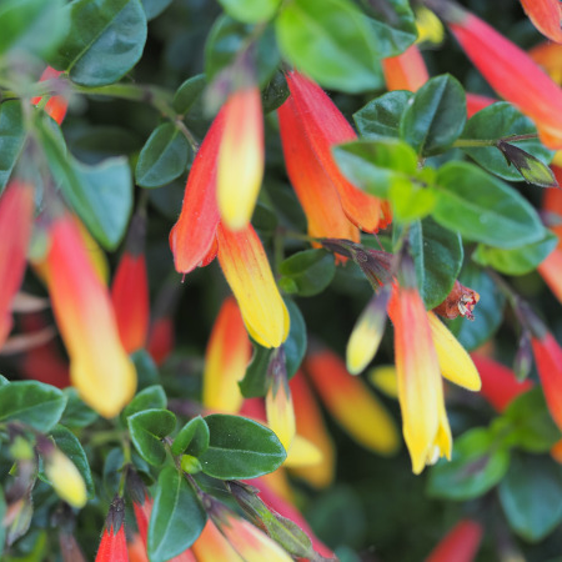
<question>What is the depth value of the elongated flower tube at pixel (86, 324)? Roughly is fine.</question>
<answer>5 inches</answer>
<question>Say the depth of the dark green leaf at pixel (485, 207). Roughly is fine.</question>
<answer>5 inches</answer>
